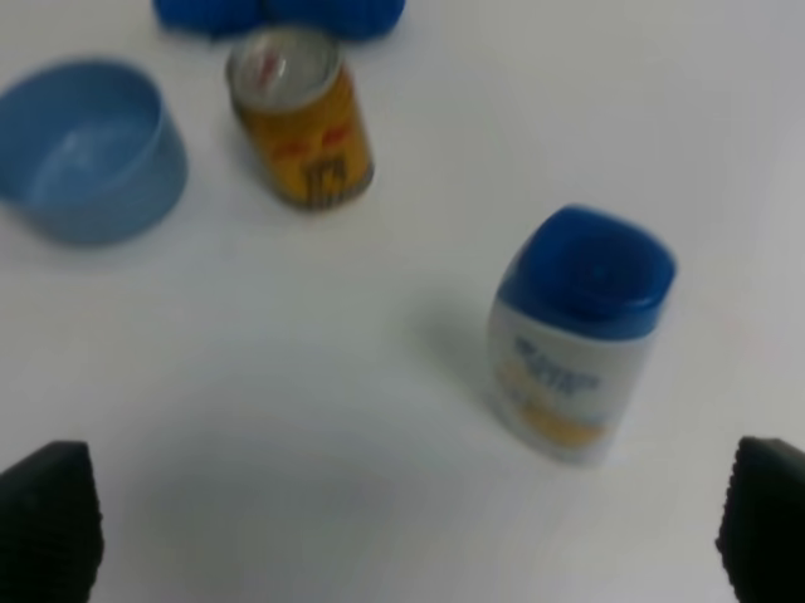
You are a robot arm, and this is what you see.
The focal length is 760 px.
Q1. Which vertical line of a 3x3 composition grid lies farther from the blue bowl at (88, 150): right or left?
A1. right

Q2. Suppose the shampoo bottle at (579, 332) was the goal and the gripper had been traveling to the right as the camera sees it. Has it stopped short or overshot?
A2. stopped short

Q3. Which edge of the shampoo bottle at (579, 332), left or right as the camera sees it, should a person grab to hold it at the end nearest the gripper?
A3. left

